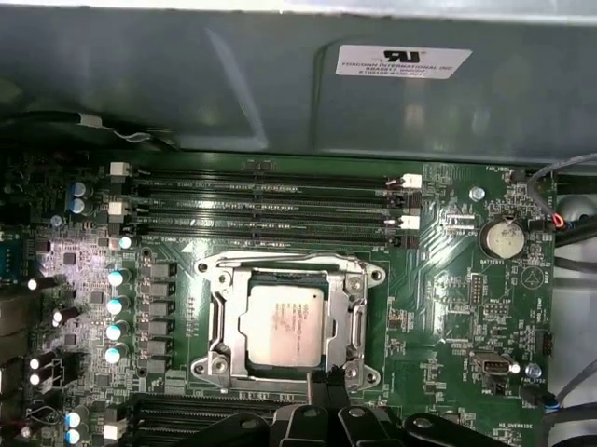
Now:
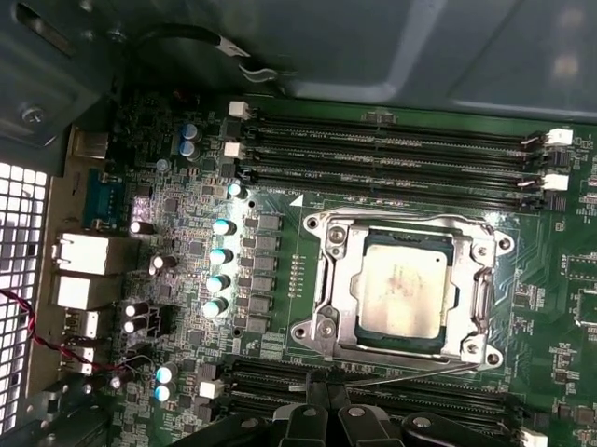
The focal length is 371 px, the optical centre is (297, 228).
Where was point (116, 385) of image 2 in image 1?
[26, 434]
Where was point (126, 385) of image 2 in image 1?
[40, 431]
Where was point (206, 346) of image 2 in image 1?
[114, 388]
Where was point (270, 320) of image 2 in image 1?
[172, 359]
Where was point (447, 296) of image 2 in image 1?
[325, 328]
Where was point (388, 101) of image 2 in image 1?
[264, 150]
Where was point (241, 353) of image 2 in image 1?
[147, 391]
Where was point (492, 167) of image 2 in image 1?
[362, 206]
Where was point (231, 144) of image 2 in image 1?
[114, 204]
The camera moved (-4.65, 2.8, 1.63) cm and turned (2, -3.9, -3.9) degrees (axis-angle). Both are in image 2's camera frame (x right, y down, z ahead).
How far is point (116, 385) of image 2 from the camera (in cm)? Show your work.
In image 1: (26, 434)
Lens distortion: small
Corrected for the turn = (26, 434) rotated by (-2, 3.9, 3.9) degrees = (45, 423)
Shift in x = 45 - 116 = -71 px
Pixels from centre = 45 - 297 = -252 px
Depth = (focal length * move right - pixels from centre * move ahead) / shift = (371 * (-4.65) - (-252) * 1.63) / (-71) = (-1725.15 - (-410.76)) / (-71) = -1314.39 / (-71) = 18.5 cm
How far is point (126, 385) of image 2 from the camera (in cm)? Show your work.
In image 1: (40, 431)
Lens distortion: small
Corrected for the turn = (40, 431) rotated by (-2, 3.9, 3.9) degrees = (58, 422)
Shift in x = 58 - 126 = -68 px
Pixels from centre = 58 - 297 = -239 px
Depth = (focal length * move right - pixels from centre * move ahead) / shift = (371 * (-4.65) - (-239) * 1.63) / (-68) = (-1725.15 - (-389.57)) / (-68) = -1335.58 / (-68) = 19.6 cm
